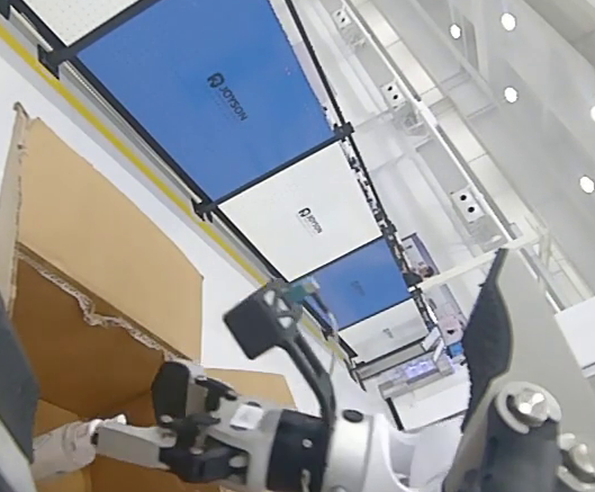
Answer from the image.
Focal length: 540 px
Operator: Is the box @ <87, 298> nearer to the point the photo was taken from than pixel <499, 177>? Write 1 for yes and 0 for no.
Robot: 1
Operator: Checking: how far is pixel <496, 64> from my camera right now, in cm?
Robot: 697.3 cm
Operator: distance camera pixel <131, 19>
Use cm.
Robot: 233.3 cm
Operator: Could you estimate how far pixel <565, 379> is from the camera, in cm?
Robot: 9.7 cm
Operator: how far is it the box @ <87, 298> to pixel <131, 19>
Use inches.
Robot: 87.9 in
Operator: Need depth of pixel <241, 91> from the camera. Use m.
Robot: 2.871 m
